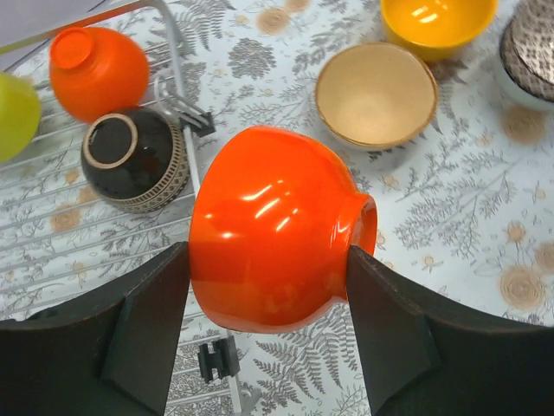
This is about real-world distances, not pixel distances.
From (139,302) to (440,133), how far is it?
370 mm

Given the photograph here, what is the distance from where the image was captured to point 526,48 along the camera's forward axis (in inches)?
13.51

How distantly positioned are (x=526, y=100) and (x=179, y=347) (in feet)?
1.393

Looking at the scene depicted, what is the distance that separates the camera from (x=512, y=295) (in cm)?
32.6

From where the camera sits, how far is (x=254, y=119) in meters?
0.403

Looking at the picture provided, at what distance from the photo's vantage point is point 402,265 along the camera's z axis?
1.135 ft

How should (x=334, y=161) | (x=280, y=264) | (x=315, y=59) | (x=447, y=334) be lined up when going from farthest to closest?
1. (x=315, y=59)
2. (x=334, y=161)
3. (x=280, y=264)
4. (x=447, y=334)

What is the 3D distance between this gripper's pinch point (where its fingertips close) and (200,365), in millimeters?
170

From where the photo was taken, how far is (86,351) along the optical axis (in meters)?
0.067

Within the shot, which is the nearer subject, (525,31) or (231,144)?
(231,144)

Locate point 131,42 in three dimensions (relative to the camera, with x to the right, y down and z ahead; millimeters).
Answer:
(-152, -184, 368)

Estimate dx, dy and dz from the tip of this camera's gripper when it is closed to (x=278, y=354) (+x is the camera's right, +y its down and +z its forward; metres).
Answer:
(0.010, 0.128, 0.196)

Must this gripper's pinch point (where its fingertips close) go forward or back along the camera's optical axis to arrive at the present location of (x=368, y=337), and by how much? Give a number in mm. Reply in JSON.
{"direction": "back", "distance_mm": 39}

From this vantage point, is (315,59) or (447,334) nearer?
(447,334)

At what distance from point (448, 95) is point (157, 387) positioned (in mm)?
402

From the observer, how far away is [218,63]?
427mm

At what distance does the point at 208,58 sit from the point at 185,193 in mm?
178

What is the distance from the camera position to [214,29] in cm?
43.8

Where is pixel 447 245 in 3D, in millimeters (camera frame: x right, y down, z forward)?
(180, 35, 344)

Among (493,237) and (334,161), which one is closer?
(334,161)

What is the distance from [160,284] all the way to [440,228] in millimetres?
319

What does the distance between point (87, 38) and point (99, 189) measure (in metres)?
0.154

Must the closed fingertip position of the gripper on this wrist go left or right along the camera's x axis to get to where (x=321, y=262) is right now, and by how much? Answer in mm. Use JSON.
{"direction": "right", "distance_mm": 22}

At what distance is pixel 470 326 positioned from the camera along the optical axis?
0.202 feet

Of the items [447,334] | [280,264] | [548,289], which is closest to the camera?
[447,334]

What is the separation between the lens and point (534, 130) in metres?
0.355

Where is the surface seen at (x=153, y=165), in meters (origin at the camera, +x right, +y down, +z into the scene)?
(-0.107, -0.042, 0.311)
